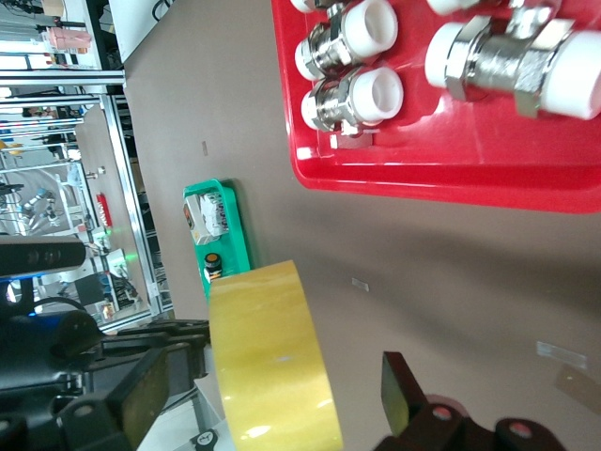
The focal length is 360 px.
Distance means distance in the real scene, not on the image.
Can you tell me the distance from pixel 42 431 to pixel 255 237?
548 millimetres

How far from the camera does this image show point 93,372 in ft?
0.769

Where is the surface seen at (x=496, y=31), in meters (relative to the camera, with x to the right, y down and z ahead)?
(0.113, -0.114, 0.210)

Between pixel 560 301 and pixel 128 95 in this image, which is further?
pixel 128 95

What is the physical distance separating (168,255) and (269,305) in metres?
1.164

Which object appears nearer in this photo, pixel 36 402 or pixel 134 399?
pixel 134 399

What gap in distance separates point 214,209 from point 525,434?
2.117 ft

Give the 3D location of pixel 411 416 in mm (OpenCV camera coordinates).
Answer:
(34, 59, 111)

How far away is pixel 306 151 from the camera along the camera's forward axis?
43.1cm

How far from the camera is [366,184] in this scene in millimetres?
344

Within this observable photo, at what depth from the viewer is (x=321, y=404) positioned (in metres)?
0.199

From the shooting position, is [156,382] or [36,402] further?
[36,402]

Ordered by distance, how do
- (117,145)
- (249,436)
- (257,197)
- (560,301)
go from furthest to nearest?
(117,145)
(257,197)
(560,301)
(249,436)

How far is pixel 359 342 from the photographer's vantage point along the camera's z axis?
464mm

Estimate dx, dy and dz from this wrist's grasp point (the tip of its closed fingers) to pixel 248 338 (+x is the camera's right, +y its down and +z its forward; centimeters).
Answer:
(-2.1, 0.6, 5.1)

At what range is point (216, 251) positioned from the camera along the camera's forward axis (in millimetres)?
826

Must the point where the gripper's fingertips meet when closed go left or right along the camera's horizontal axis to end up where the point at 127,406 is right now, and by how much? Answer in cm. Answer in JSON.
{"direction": "left", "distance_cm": 4.5}

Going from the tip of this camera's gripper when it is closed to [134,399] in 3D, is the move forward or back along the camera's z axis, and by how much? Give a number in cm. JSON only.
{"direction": "back", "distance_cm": 4.4}

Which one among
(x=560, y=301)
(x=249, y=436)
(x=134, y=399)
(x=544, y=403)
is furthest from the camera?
(x=544, y=403)

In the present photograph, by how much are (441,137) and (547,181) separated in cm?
9.5

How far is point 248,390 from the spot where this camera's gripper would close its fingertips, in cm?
5.1

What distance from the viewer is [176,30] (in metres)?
0.739

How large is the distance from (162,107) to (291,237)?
618 mm

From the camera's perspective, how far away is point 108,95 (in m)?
1.771

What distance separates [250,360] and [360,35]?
0.253 m

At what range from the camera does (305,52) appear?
1.121 ft

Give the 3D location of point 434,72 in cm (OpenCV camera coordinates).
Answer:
(8.8, -10.3, 24.1)
